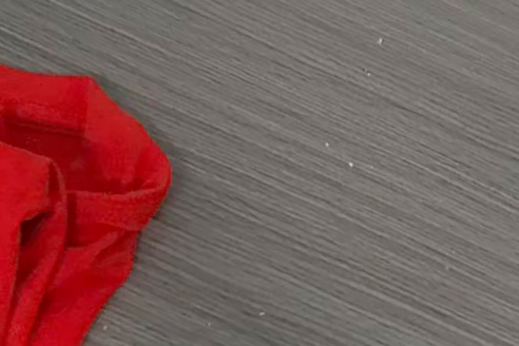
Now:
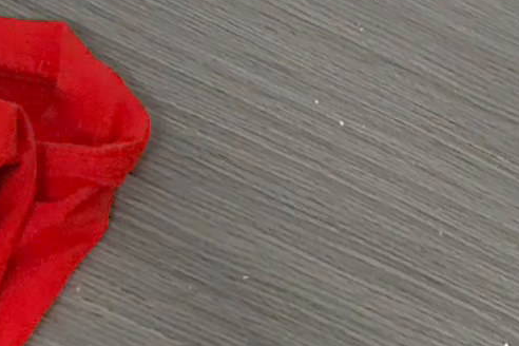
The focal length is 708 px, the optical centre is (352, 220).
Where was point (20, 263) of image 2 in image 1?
[52, 304]
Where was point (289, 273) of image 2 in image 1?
[303, 309]
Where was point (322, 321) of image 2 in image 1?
out of view
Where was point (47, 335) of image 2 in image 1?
out of view
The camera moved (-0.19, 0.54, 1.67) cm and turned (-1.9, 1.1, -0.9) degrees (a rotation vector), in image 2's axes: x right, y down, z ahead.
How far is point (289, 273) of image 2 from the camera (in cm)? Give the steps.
In image 1: (303, 309)
Lens distortion: small, but non-square pixels can throw off triangulation
Depth by eye: about 29.9 cm
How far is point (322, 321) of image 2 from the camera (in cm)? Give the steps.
In image 1: out of view, so can't triangulate
Depth by eye: about 29.6 cm
